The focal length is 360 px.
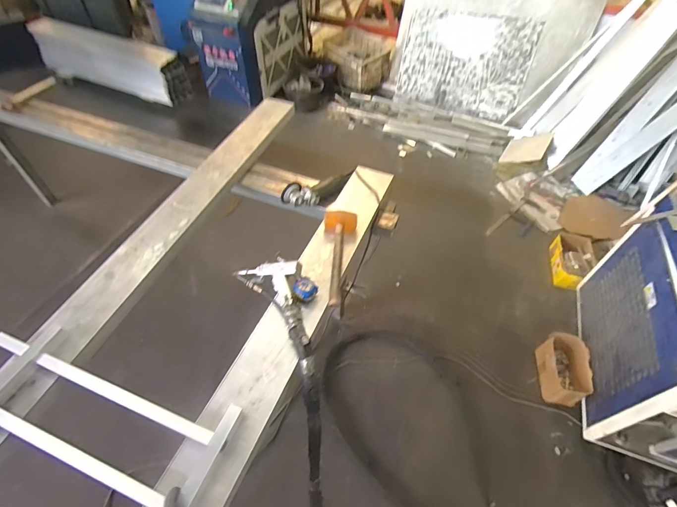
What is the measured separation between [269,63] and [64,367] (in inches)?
91.38

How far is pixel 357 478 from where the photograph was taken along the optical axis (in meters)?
1.320

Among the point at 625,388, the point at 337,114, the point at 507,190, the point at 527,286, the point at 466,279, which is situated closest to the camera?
the point at 625,388

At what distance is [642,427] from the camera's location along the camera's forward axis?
50.37 inches

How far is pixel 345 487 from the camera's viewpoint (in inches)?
51.11

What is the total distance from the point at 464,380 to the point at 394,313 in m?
0.424

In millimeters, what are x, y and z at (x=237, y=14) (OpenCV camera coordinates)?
(-623, -1480, 2246)

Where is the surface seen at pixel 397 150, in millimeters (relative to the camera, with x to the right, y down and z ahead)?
(408, -718, 2526)

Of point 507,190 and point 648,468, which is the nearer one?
point 648,468

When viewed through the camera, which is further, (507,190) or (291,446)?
(507,190)

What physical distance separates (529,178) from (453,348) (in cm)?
131.9

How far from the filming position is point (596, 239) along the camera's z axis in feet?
6.447

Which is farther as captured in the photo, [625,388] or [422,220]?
[422,220]

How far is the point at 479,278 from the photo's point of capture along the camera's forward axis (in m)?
2.002

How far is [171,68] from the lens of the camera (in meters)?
2.424

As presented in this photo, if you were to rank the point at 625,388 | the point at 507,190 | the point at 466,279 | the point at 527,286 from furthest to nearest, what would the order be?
the point at 507,190 > the point at 466,279 > the point at 527,286 > the point at 625,388

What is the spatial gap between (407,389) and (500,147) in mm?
1847

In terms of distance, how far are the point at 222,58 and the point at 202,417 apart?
2326mm

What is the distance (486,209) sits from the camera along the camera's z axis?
7.188ft

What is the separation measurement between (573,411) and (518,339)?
1.117ft

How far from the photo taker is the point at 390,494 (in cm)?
129.9

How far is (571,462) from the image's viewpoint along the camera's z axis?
135.1 cm

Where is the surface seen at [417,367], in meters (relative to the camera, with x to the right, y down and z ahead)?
(0.341, 0.493, 1.571)
